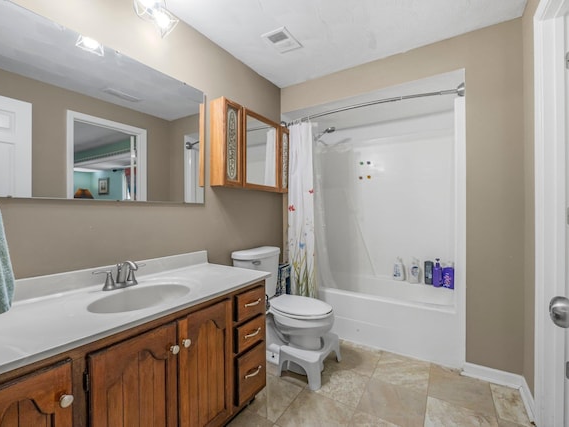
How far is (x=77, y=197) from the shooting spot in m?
1.25

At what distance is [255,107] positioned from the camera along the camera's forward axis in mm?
2332

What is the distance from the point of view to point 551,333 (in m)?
1.36

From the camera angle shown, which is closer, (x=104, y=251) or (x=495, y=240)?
(x=104, y=251)

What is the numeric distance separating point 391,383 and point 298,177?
5.52ft

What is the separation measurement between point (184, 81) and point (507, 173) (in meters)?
2.10

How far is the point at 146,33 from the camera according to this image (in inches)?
59.7

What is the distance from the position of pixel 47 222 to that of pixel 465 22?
2.59m

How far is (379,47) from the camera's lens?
6.71 ft

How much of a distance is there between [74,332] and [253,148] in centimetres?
169

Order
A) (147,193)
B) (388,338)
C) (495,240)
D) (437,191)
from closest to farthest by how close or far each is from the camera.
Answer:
(147,193)
(495,240)
(388,338)
(437,191)

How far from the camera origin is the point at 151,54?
1542 millimetres

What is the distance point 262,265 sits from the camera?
2.12 meters

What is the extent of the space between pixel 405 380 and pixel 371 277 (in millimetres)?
1289

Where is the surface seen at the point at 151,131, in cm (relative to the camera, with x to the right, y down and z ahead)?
(-77, -47, 157)

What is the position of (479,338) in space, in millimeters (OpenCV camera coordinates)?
(1288, 829, 1892)

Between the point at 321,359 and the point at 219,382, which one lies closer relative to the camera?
the point at 219,382

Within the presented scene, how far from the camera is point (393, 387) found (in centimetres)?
178

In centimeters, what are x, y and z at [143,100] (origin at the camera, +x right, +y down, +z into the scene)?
(-79, -63, 152)

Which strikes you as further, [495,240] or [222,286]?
[495,240]

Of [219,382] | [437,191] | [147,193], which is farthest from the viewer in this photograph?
[437,191]

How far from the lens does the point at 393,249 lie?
2.99 meters

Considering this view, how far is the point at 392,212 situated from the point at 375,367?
157cm
